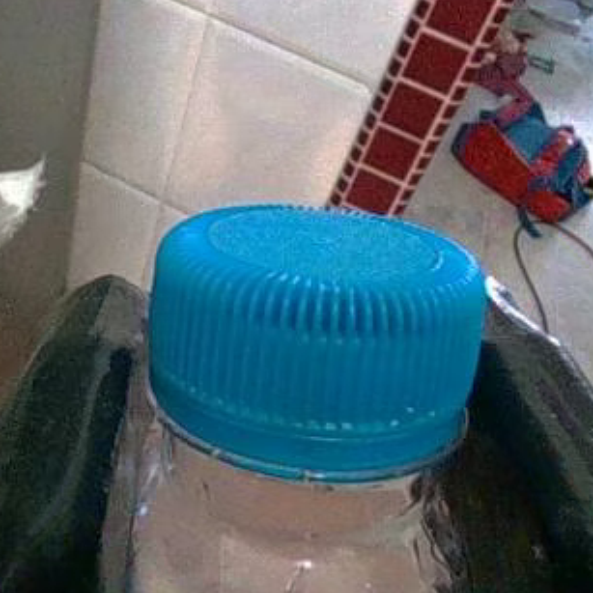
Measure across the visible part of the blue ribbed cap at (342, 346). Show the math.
Actual size ≈ 2.9 cm
Edges: (152, 326), (477, 361)
Size in the image = sqrt((477 - 152)^2 + (361 - 326)^2) = 327 px
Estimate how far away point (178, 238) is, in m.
0.072
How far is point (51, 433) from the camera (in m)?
0.063
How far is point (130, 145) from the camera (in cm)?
84.0
